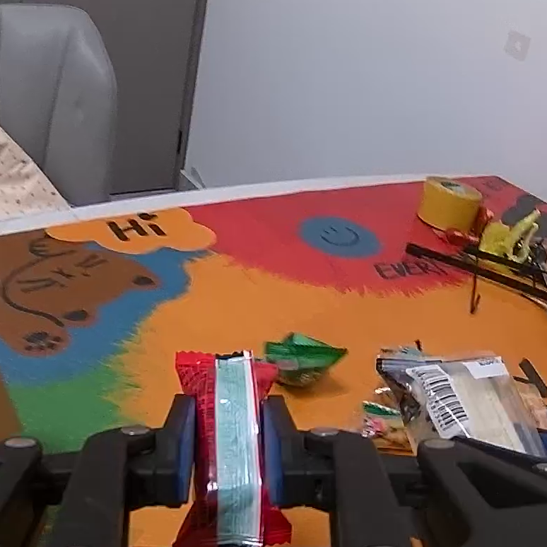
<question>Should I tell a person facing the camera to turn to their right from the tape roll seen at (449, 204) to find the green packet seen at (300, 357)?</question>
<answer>Yes</answer>
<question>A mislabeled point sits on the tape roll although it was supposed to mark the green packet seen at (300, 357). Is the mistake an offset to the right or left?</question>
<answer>Right</answer>
